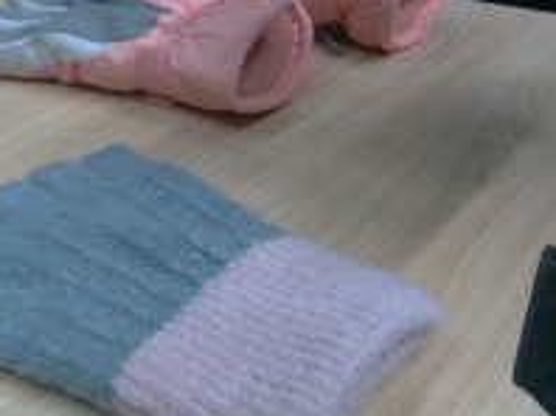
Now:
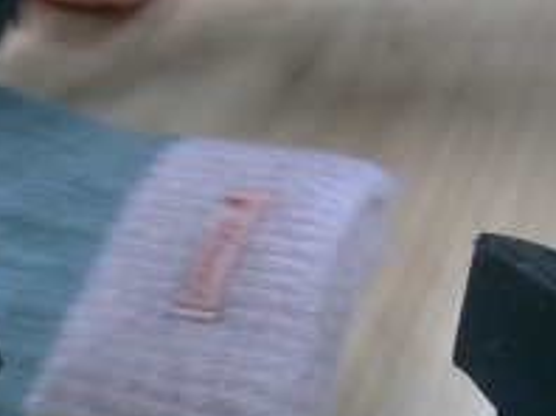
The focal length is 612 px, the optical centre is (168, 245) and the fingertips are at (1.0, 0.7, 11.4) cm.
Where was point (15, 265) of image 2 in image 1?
[123, 278]
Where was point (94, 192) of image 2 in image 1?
[198, 250]
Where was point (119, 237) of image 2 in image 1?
[210, 287]
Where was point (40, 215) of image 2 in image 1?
[155, 257]
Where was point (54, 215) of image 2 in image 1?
[163, 256]
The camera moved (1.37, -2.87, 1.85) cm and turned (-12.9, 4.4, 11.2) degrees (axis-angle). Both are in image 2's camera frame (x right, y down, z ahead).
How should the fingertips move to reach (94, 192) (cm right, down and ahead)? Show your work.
Same point in image 1: (198, 250)
Lens distortion: small
Without the rotation = (198, 250) rotated by (12.9, -4.4, -11.2) degrees = (138, 109)
Shift in y = 109 - 192 = -83 px
Pixels from centre = 109 - 245 = -136 px
Depth = (focal length · move down - pixels from centre · move ahead) / shift = (612 · (-2.87) - (-136) · 1.85) / (-83) = (-1756.44 - (-251.6)) / (-83) = -1504.84 / (-83) = 18.1 cm
Right of the camera = (x - centre x) · depth / focal length = (94 - 168) · 18.1 / 612 = -2.2 cm
Down from the camera = (y - centre y) · depth / focal length = (192 - 245) · 18.1 / 612 = -1.6 cm
From the fingertips = (right, down, depth) - fingertips = (-2.2, -1.6, 18.1) - (1.0, 0.7, 11.4) = (-3.2, -2.3, 6.7) cm
Between the fingers? no
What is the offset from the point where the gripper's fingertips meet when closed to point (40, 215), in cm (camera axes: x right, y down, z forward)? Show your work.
Same point in image 1: (155, 257)
Lens distortion: small
Without the rotation = (155, 257) rotated by (12.9, -4.4, -11.2) degrees = (96, 125)
Shift in y = 125 - 215 = -90 px
Pixels from centre = 125 - 245 = -120 px
Depth = (focal length · move down - pixels from centre · move ahead) / shift = (612 · (-2.87) - (-120) · 1.85) / (-90) = (-1756.44 - (-222)) / (-90) = -1534.44 / (-90) = 17.0 cm
Right of the camera = (x - centre x) · depth / focal length = (40 - 168) · 17.0 / 612 = -3.6 cm
Down from the camera = (y - centre y) · depth / focal length = (215 - 245) · 17.0 / 612 = -0.8 cm
From the fingertips = (right, down, depth) - fingertips = (-3.6, -0.8, 17.0) - (1.0, 0.7, 11.4) = (-4.6, -1.5, 5.6) cm
Between the fingers? no
